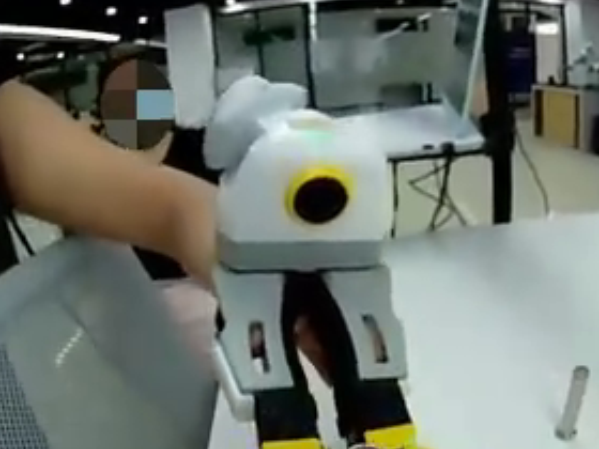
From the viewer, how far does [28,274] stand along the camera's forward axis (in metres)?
0.26

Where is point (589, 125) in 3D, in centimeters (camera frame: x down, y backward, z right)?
(-118.9, -428.0, 322.3)

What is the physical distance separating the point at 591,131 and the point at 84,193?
17.618 feet

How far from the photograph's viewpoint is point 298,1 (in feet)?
17.89

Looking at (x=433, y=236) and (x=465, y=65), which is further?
(x=433, y=236)

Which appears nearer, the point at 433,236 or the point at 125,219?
the point at 125,219

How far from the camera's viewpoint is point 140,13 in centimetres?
564.5

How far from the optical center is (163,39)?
5864 mm

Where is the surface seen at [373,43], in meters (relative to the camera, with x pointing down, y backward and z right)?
(-2.278, -5.319, 0.876)

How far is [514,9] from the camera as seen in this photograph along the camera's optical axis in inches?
201.90

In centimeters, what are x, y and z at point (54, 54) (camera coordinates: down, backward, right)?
(-242.1, -542.9, -350.4)

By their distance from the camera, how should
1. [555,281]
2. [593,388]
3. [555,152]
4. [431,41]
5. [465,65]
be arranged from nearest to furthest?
[593,388], [555,281], [465,65], [555,152], [431,41]

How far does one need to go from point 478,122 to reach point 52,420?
0.70 metres

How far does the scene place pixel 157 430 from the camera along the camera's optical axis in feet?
0.96

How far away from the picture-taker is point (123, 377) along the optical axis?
0.29m

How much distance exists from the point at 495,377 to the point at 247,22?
19.854ft

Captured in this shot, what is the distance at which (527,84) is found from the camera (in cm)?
523.6

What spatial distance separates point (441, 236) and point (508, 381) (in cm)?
34.1

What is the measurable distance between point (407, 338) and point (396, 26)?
219.93 inches

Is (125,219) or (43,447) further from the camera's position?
(125,219)

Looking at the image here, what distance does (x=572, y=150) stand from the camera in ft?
14.99

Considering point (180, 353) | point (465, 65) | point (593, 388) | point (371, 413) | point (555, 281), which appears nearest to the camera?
point (371, 413)

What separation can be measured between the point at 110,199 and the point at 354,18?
569.0 cm
